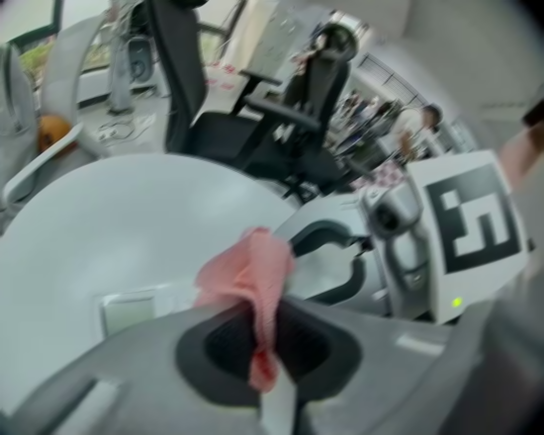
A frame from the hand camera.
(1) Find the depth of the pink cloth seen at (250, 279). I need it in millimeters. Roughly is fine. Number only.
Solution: 88
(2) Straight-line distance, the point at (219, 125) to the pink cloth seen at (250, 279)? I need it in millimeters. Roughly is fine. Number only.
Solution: 813
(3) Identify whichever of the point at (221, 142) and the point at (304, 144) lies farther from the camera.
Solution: point at (304, 144)
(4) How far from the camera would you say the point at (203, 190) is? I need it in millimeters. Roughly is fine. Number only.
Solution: 179
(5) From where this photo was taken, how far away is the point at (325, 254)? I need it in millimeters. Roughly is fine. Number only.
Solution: 214
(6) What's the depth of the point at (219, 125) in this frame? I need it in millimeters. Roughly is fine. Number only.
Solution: 669
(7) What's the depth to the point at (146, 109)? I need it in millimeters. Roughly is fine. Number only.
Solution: 1154
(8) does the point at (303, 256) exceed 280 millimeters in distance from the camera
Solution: no
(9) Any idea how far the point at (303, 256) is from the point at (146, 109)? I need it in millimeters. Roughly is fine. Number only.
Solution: 2173
